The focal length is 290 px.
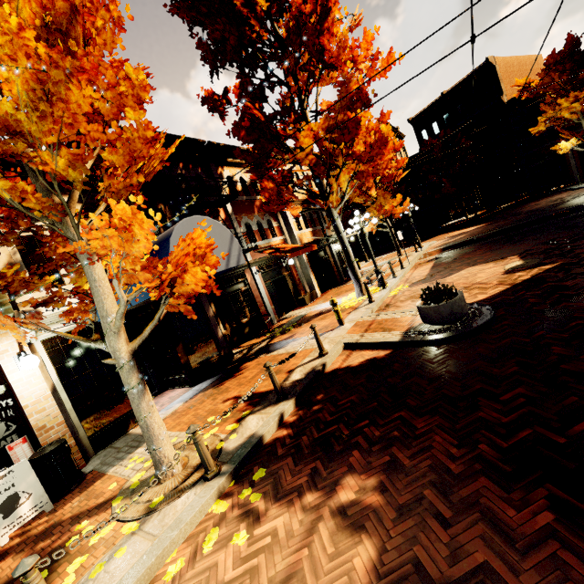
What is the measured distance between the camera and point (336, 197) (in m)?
12.1

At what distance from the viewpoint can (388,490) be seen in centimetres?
322

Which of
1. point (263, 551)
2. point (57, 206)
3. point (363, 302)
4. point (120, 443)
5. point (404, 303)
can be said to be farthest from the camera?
point (363, 302)

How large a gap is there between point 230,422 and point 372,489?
351 centimetres

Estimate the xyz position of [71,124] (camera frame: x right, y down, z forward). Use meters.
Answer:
(-2.90, -2.21, 3.85)

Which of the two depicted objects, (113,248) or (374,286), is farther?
(374,286)

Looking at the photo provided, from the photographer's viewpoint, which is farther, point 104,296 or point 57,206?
point 104,296

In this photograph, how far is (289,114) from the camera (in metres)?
12.6

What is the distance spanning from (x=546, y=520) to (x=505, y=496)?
1.05 feet

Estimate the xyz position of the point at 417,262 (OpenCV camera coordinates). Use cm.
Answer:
(751, -177, 1747)

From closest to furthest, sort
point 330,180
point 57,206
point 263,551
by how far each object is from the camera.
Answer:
point 263,551, point 57,206, point 330,180

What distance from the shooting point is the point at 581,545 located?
7.08ft

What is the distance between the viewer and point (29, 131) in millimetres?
3633

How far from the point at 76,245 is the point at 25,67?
80.1 inches

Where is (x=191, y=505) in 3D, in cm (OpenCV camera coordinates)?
(-137, 289, 396)

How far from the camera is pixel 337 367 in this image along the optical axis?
6.97 metres

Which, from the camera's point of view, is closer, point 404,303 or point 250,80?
point 404,303

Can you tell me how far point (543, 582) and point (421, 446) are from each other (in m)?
1.61

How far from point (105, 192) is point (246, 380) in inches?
222

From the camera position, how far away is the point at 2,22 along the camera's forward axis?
3.10 m

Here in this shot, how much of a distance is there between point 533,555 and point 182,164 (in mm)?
14666

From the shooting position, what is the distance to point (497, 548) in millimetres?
2332

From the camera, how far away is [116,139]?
4617 millimetres
